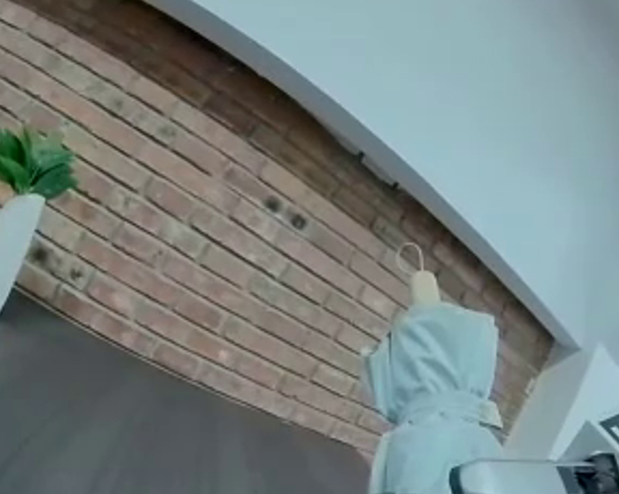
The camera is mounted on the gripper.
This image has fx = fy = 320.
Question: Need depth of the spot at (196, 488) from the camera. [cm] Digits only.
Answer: 33.7

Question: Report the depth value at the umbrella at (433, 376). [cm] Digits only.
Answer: 19.1

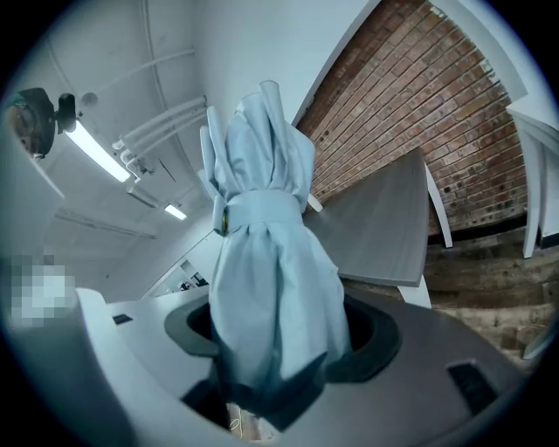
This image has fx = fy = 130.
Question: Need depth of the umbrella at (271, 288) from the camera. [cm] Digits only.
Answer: 7.8

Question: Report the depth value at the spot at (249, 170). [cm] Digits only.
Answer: 10.0

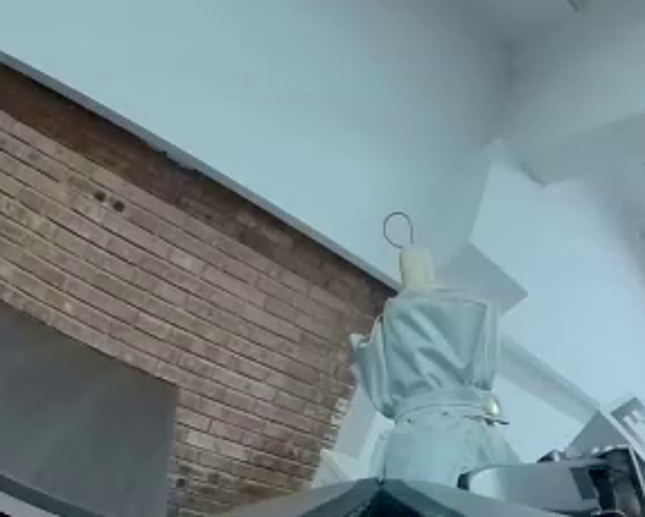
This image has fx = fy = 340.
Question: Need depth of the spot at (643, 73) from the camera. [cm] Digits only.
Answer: 93.0

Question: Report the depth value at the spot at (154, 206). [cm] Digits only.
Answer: 116.0

